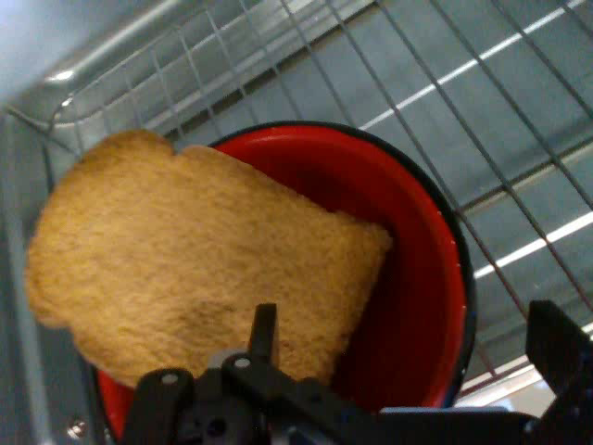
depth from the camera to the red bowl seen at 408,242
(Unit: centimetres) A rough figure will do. around 22 cm
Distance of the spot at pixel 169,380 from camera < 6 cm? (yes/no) no
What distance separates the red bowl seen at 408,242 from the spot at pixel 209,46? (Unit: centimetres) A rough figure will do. around 22 cm
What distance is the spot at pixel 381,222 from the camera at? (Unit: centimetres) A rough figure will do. around 23 cm
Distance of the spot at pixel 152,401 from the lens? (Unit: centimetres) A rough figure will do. around 12 cm
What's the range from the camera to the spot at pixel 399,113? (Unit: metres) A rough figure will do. around 0.31 m
